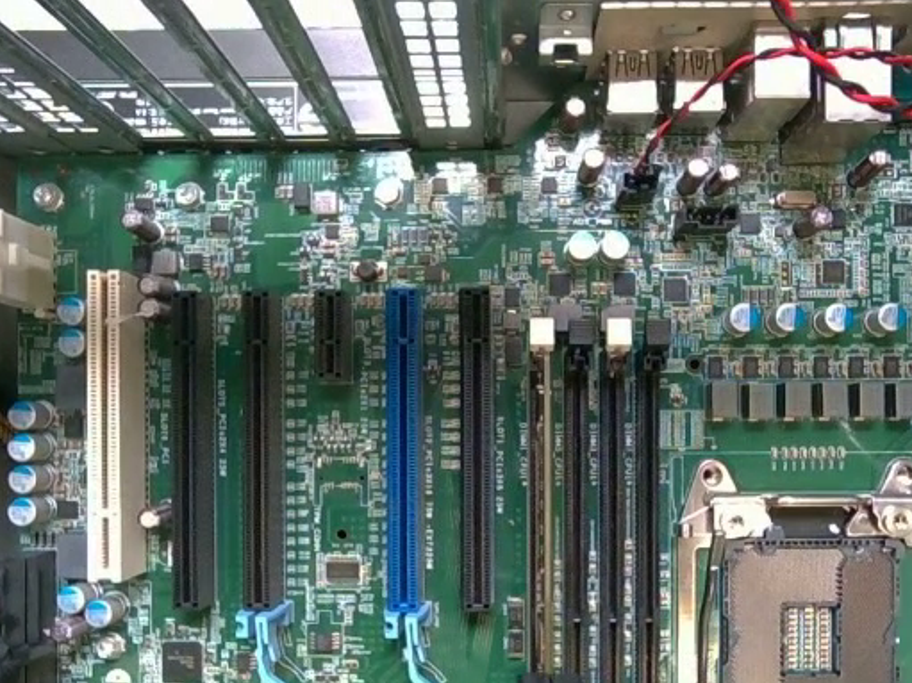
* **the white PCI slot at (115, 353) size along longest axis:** 8.5 cm
